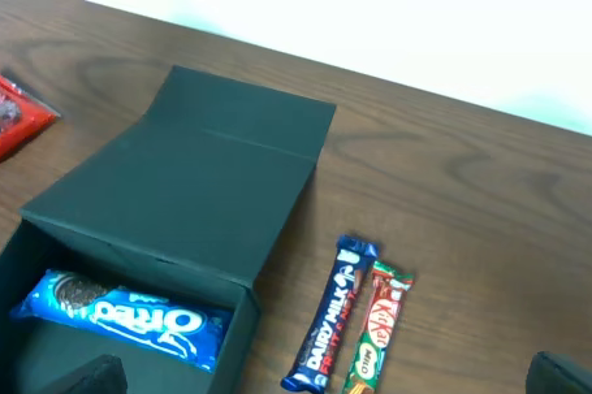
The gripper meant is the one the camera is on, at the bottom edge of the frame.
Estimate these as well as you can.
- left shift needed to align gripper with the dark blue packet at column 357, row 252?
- No
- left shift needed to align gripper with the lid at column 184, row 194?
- Yes
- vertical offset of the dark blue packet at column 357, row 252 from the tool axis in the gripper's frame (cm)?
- 10.9 centimeters down
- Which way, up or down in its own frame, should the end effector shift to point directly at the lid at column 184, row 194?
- Down
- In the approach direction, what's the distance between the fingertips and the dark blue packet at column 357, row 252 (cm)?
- 27.8 centimeters
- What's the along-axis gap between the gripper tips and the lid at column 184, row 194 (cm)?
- 28.3 centimeters
